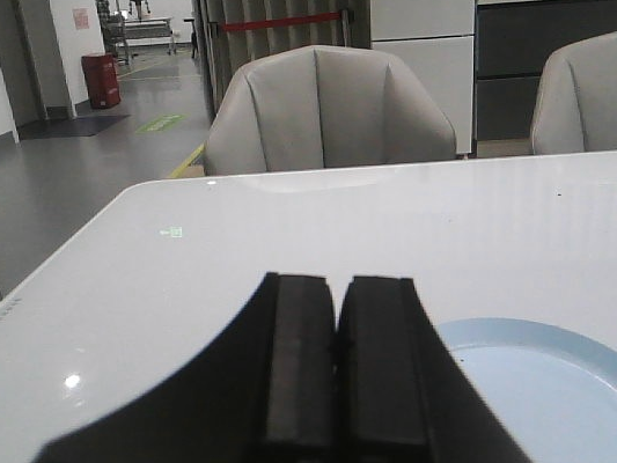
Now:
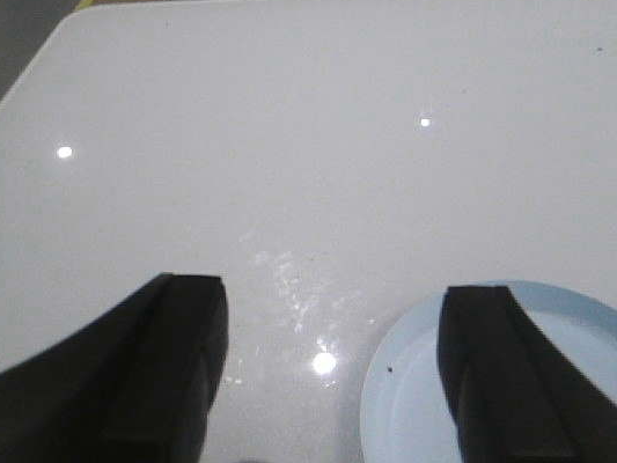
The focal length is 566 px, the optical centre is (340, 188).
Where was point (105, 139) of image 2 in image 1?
[154, 256]
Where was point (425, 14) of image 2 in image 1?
[416, 178]
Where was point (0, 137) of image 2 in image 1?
[67, 257]
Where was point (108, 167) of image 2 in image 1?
[155, 272]
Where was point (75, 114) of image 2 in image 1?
[130, 242]
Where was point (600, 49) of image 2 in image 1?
[559, 193]
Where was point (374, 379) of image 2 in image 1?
hidden
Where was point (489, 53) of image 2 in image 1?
[469, 198]
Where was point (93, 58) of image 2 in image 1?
[146, 211]
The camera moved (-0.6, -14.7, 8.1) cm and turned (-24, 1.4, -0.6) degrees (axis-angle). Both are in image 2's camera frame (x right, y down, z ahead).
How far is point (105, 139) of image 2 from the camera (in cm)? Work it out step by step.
Match in image 1: (154, 256)
Lens distortion: small
Corrected for the turn = (154, 256) rotated by (24, -1.4, 0.6) degrees = (131, 11)
Disparity in y = 11 − 139 = -128 px
Pixels from centre = 11 − 188 = -177 px
Depth = (focal length × move down − pixels from centre × move ahead) ÷ disparity = (566 × (-14.7) − (-177) × 8.1) ÷ (-128) = (-8320.2 − (-1433.7)) ÷ (-128) = -6886.5 ÷ (-128) = 53.8 cm
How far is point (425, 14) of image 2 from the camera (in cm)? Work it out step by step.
Match in image 1: (416, 178)
Lens distortion: small
Corrected for the turn = (416, 178) rotated by (24, -1.4, 0.6) degrees = (410, -75)
Disparity in y = -75 − 14 = -89 px
Pixels from centre = -75 − 188 = -263 px
Depth = (focal length × move down − pixels from centre × move ahead) ÷ disparity = (566 × (-14.7) − (-263) × 8.1) ÷ (-89) = (-8320.2 − (-2130.3)) ÷ (-89) = -6189.9 ÷ (-89) = 69.5 cm
